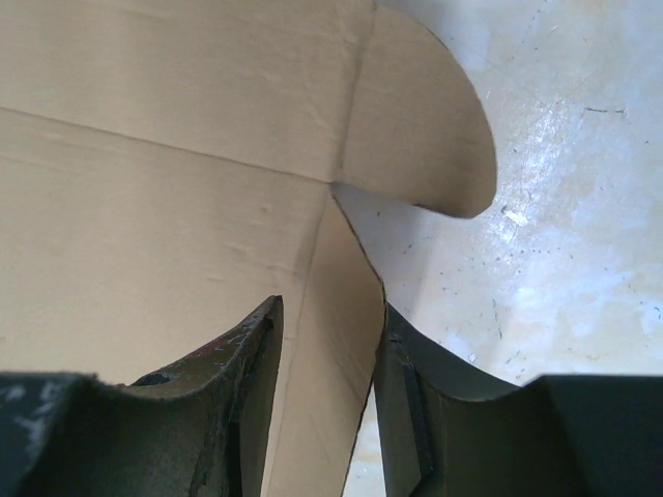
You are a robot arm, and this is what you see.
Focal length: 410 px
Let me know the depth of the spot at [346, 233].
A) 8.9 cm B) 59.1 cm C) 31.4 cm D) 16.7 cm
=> D
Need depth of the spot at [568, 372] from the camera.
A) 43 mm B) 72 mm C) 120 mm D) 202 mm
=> D
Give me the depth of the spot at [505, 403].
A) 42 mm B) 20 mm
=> A
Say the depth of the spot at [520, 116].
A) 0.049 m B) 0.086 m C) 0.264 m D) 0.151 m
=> D
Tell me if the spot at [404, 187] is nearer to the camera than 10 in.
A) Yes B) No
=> A
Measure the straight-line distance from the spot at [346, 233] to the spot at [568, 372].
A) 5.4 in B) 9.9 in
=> A
